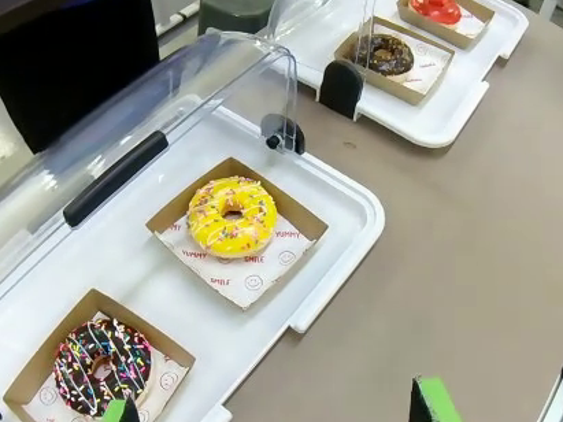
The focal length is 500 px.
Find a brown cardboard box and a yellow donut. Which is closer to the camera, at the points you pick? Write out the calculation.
Brown cardboard box: at (389, 84), depth ~ 63.0 cm
Yellow donut: at (232, 213), depth ~ 51.9 cm
Compare the depths: 51.9 < 63.0
Closer to the camera: yellow donut
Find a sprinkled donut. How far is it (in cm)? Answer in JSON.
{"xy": [103, 358], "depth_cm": 42.2}
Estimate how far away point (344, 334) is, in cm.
48.2
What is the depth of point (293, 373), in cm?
46.2
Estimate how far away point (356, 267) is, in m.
0.519
